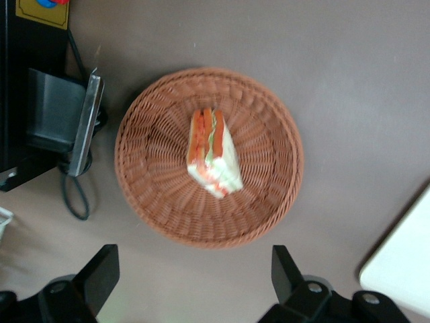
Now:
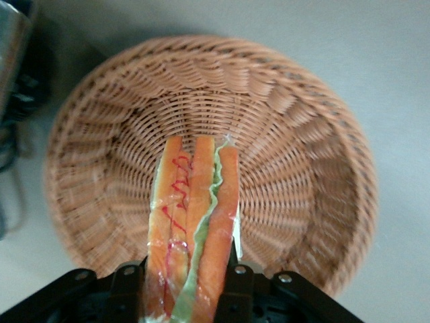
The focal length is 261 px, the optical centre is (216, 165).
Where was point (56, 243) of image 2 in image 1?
[121, 215]
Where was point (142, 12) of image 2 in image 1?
[152, 62]
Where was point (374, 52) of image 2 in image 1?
[283, 56]
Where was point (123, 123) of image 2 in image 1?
[152, 125]
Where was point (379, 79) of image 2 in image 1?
[290, 69]
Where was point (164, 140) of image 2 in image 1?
[177, 130]
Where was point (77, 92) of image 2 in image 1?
[129, 111]
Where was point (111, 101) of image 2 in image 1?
[146, 113]
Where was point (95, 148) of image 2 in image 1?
[139, 143]
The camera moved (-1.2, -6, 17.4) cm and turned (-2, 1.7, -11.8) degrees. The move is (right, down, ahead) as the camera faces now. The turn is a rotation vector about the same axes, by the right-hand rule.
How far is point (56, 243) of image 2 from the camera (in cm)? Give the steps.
Same point in image 1: (121, 215)
Lens distortion: small
Corrected for the turn = (121, 215) rotated by (2, -1.7, 11.8) degrees = (105, 185)
Shift in y = 185 − 243 = -58 px
Pixels from centre = 185 − 165 = 20 px
Depth = (focal length × move down − pixels from centre × move ahead) ÷ shift = (261 × (-6) − 20 × 17.4) ÷ (-58) = (-1566 − 348) ÷ (-58) = -1914 ÷ (-58) = 33.0 cm
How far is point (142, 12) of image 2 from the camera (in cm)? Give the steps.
Same point in image 1: (152, 62)
Lens distortion: small
Corrected for the turn = (152, 62) rotated by (2, -1.7, 11.8) degrees = (167, 39)
Shift in y = 39 − 12 = 27 px
Pixels from centre = 39 − 165 = -126 px
Depth = (focal length × move down − pixels from centre × move ahead) ÷ shift = (261 × (-6) − (-126) × 17.4) ÷ 27 = (-1566 − (-2192.4)) ÷ 27 = 626.4 ÷ 27 = 23.2 cm
